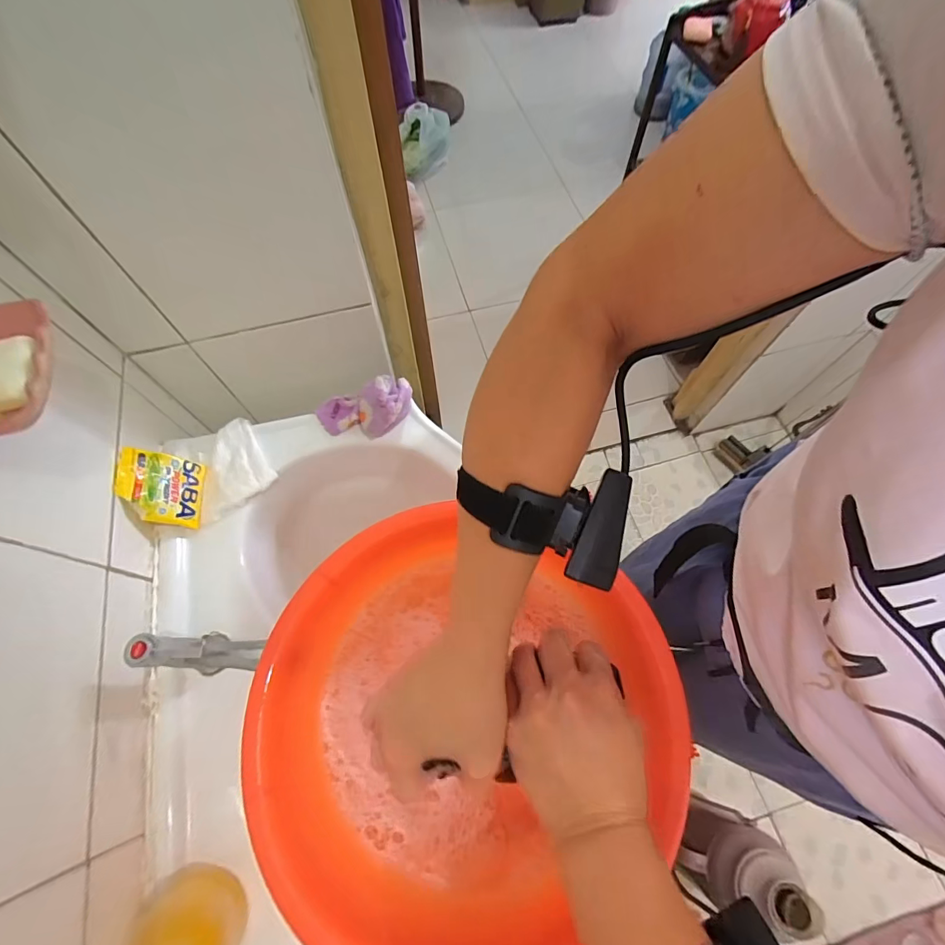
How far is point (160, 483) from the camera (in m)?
0.523
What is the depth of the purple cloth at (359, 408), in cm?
61.1
